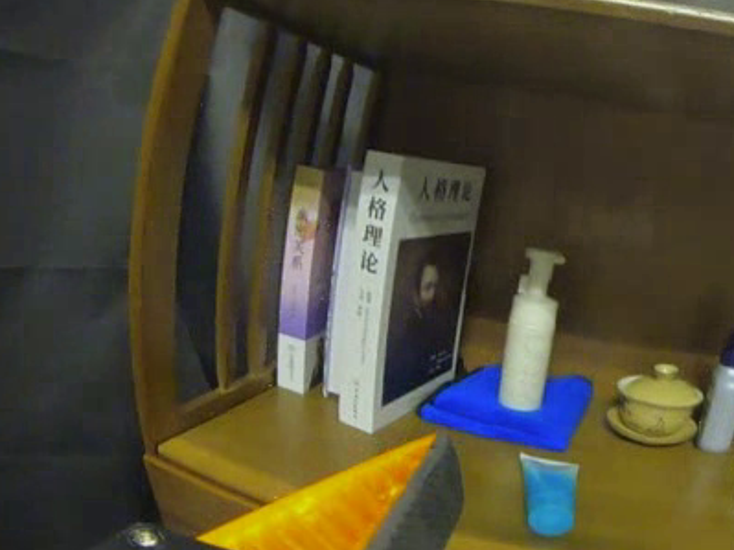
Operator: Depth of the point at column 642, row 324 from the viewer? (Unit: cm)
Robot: 58.9 cm.
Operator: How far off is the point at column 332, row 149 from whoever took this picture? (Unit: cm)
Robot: 57.4 cm.
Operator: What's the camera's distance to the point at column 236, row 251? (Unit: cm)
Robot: 47.8 cm.
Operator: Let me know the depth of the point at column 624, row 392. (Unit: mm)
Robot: 498 mm.
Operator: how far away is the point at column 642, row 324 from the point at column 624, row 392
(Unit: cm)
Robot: 12.7 cm.
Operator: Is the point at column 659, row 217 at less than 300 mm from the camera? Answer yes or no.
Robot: No.
